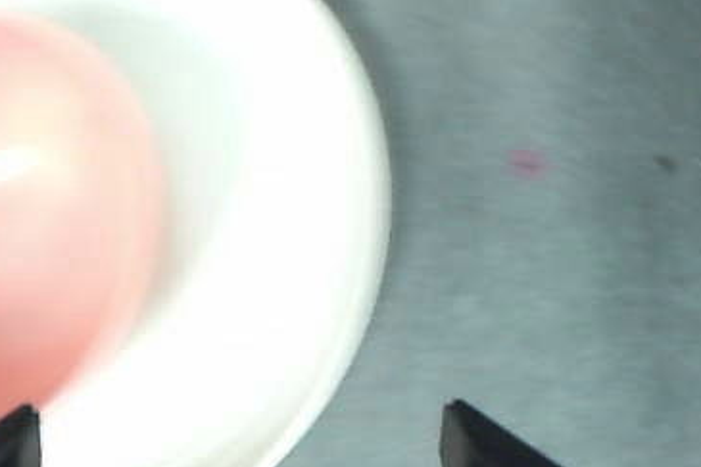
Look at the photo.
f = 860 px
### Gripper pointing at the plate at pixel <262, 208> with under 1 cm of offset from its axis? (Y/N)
N

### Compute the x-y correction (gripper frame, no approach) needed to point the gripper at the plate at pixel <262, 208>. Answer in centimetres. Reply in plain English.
To center the plate at pixel <262, 208> on the tool axis, the gripper moves 0.7 cm to the right and 2.0 cm down.

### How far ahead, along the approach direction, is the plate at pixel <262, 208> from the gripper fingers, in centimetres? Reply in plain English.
The fingertips would come level with the plate at pixel <262, 208> after a forward move of 14.8 cm.

